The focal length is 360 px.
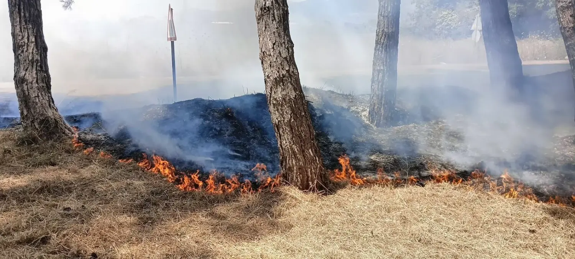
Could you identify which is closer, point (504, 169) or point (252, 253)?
point (252, 253)

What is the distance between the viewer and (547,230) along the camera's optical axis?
3.91 m

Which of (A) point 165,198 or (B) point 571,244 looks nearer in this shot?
(B) point 571,244

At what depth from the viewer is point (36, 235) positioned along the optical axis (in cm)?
369

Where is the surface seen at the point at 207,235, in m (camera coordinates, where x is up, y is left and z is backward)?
(-1.14, 0.86, -3.86)

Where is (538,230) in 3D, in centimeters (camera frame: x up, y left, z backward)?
(-110, -275, -390)

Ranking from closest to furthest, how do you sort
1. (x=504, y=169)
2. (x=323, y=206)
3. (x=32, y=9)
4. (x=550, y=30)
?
(x=323, y=206), (x=504, y=169), (x=32, y=9), (x=550, y=30)

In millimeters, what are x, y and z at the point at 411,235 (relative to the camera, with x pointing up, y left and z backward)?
(-1120, -1308, -3756)

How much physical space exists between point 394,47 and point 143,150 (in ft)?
19.5

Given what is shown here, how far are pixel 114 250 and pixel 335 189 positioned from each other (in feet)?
9.37

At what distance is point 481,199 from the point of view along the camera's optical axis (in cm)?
463

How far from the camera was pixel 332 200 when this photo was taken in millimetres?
4691

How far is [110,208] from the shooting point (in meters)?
4.40

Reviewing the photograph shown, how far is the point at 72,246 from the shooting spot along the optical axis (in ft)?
11.6

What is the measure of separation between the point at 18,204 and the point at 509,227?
583cm

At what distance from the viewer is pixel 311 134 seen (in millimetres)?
4945

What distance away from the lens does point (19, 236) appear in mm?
3643

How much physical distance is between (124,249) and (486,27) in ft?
32.6

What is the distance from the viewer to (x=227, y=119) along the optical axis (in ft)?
24.7

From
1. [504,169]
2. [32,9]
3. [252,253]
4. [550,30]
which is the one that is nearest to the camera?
[252,253]

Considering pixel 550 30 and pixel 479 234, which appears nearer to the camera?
pixel 479 234

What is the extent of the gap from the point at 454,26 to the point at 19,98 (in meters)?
26.2

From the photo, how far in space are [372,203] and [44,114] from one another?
6367mm
